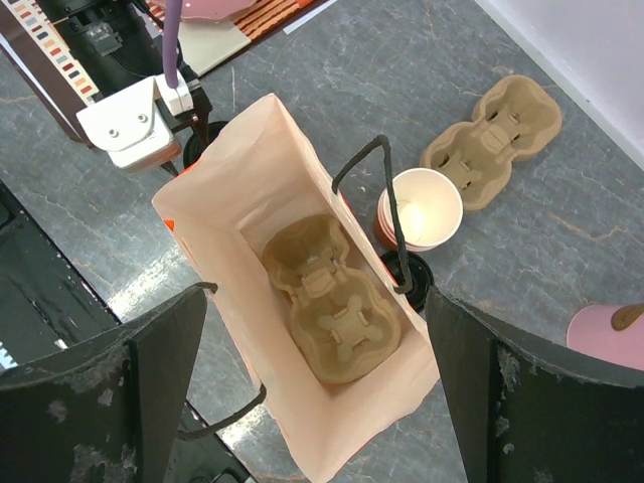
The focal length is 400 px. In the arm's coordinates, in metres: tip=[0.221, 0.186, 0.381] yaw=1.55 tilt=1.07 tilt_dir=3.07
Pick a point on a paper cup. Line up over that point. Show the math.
Paper cup: pixel (430, 205)
Where the gripper would land: (295, 315)
Offset right in the image ≈ 0.165 m
Offset up in the image ≈ 0.131 m
Image right, in the arm's axes = (cos(yaw), sin(yaw)) = (cos(1.55), sin(1.55)) = (0.021, 1.000)
Image up, in the arm's axes = (-sin(yaw), cos(yaw)) = (-1.000, 0.021)
Move = offset right × image right + offset up × image up = 0.165 × (0.021, 1.000) + 0.131 × (-1.000, 0.021) = (-0.128, 0.168) m
Goal = tip + move = (0.221, 0.186) + (-0.128, 0.168) = (0.093, 0.354) m
Distance to move = √((-0.128)² + 0.168²) = 0.211 m
Lined up already (within 0.02 m)? 0.211 ≥ 0.02, so no
